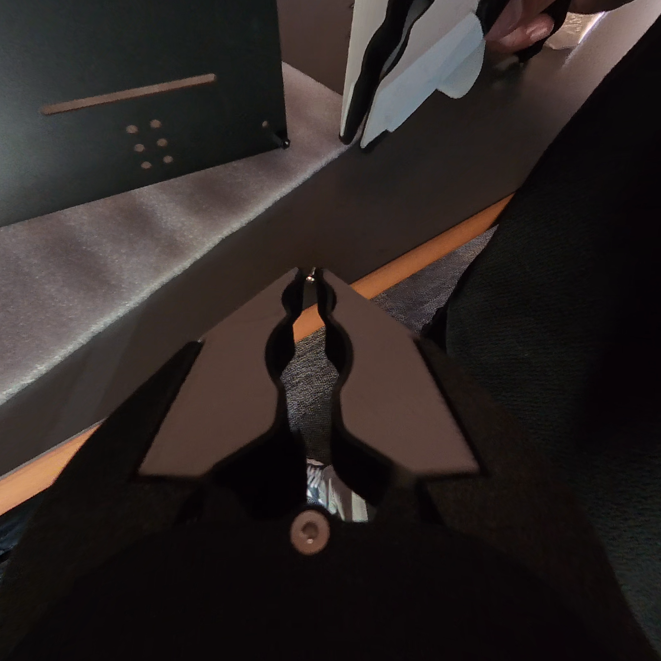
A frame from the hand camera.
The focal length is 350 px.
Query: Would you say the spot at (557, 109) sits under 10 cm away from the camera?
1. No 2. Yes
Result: 1. No
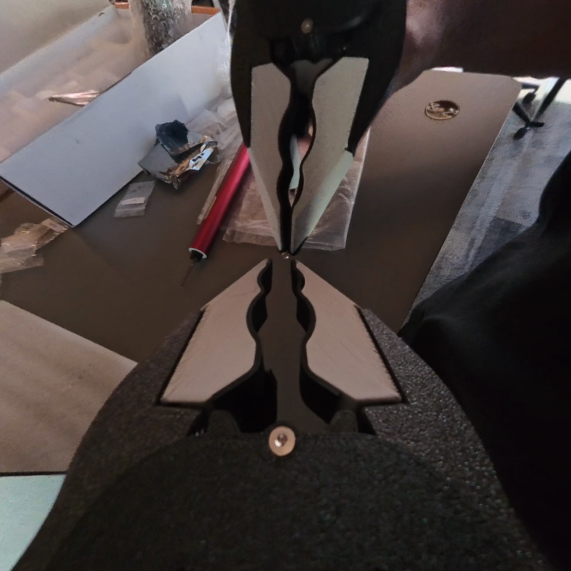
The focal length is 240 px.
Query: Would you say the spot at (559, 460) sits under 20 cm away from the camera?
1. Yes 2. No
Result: 1. Yes
